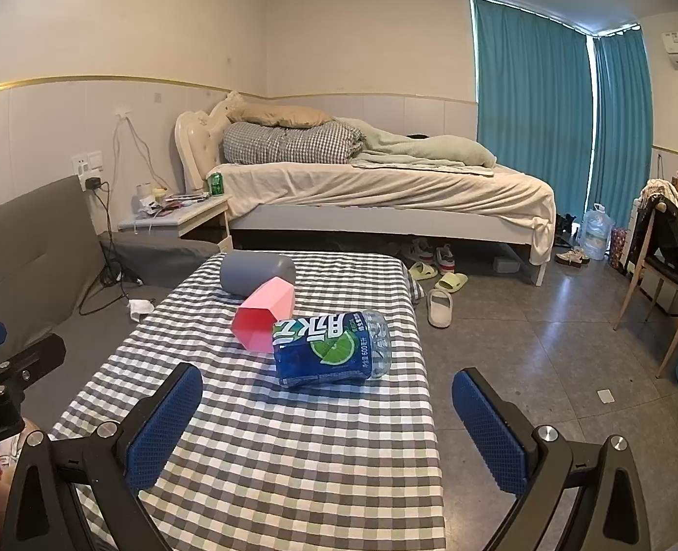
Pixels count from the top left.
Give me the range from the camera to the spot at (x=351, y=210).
1.50m
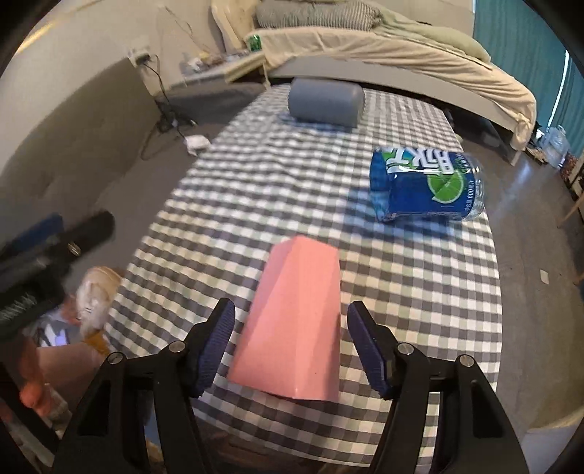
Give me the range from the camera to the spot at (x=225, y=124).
0.75m
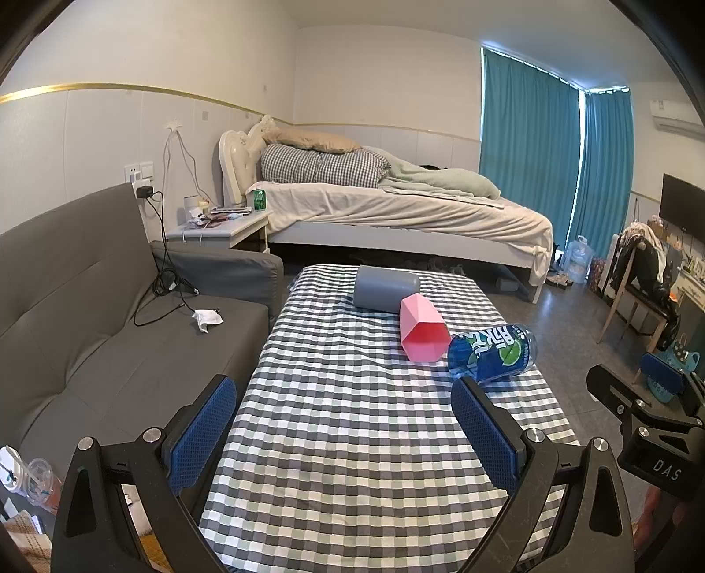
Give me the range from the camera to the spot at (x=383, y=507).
0.18m
